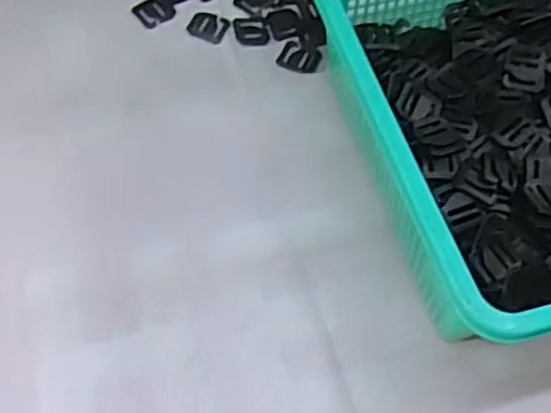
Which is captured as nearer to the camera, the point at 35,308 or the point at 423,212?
the point at 423,212

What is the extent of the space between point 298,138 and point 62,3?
0.261 m

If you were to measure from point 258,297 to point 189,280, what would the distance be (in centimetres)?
5.1

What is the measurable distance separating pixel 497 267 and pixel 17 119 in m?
0.390

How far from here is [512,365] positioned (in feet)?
1.584

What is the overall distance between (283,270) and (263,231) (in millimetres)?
35

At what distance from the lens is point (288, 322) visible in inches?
19.03

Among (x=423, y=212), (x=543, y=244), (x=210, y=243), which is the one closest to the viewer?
(x=423, y=212)

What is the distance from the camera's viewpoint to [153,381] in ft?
1.503

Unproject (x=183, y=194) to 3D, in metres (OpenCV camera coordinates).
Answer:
(-0.072, -0.010, 0.527)

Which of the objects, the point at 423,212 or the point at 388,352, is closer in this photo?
the point at 423,212

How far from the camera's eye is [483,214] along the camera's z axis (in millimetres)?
466

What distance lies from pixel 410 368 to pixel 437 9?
0.293m

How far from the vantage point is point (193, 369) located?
1.515 ft

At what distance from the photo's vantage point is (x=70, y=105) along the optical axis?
565 millimetres

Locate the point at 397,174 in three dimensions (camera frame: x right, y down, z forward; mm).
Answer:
(73, -19, 412)

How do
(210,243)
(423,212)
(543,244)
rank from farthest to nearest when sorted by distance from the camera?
(210,243) → (543,244) → (423,212)

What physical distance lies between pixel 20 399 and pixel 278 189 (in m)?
0.242

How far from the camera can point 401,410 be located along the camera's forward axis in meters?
0.464

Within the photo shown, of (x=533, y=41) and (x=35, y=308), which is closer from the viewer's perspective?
(x=35, y=308)

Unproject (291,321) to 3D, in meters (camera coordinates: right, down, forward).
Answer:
(0.011, 0.082, 0.484)

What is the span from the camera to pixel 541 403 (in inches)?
18.60

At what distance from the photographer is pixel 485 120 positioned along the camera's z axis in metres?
0.502
